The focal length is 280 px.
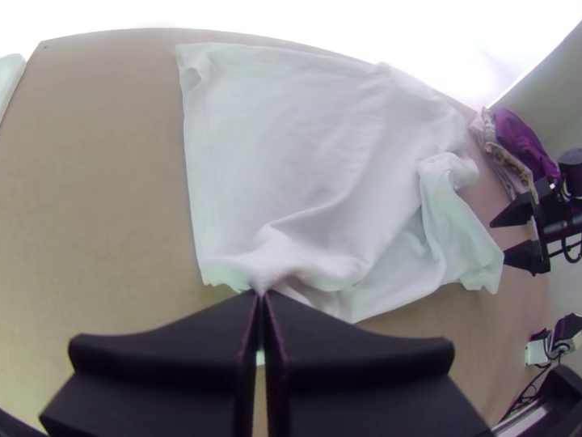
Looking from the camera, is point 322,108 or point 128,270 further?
point 322,108

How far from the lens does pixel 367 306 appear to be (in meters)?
0.280

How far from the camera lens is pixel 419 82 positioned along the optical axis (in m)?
0.556

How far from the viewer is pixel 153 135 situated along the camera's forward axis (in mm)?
265

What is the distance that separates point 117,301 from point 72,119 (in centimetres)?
21.9

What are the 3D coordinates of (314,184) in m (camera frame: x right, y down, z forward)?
(0.027, -0.038, 0.316)

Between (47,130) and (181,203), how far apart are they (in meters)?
0.196

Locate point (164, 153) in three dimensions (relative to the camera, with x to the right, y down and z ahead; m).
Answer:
(-0.130, -0.069, 0.263)

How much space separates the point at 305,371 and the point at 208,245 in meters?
0.221

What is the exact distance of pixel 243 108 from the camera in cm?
32.4

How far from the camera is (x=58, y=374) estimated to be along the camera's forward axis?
14.6 cm

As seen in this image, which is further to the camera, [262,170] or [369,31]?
[369,31]

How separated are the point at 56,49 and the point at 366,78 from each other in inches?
21.44

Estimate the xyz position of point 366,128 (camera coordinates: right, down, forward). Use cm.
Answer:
(11.7, -13.6, 39.8)

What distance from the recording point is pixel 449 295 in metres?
0.342

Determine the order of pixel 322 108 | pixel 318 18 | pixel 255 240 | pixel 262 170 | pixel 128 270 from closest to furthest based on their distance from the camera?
1. pixel 128 270
2. pixel 255 240
3. pixel 262 170
4. pixel 322 108
5. pixel 318 18

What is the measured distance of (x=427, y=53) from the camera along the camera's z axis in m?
0.596

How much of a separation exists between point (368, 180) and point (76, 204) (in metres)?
0.336

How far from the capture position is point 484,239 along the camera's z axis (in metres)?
0.333

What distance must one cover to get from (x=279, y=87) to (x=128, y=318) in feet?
1.117

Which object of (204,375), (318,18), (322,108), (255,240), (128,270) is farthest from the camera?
(318,18)

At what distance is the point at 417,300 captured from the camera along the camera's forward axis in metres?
0.314
